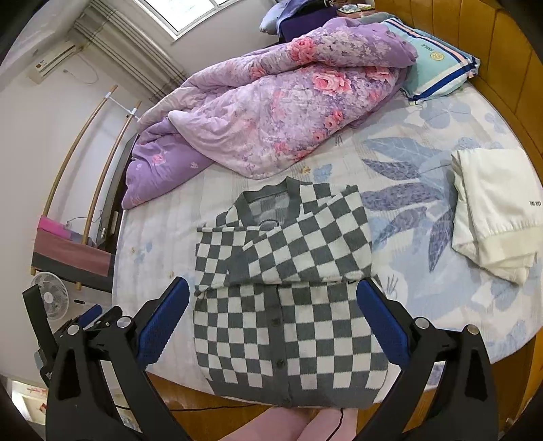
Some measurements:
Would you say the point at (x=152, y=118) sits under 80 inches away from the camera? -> yes
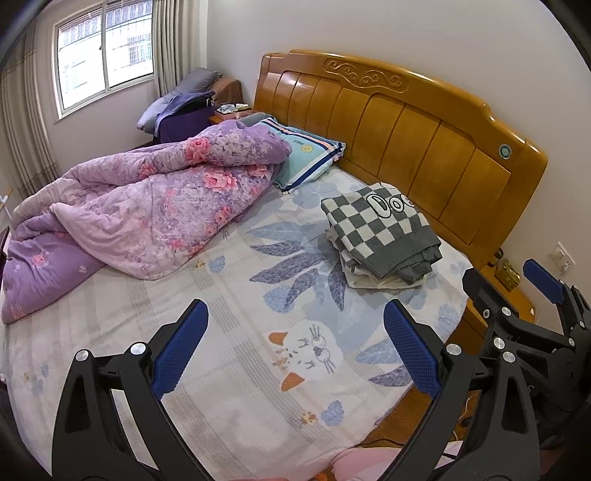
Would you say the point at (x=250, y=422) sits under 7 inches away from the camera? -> no
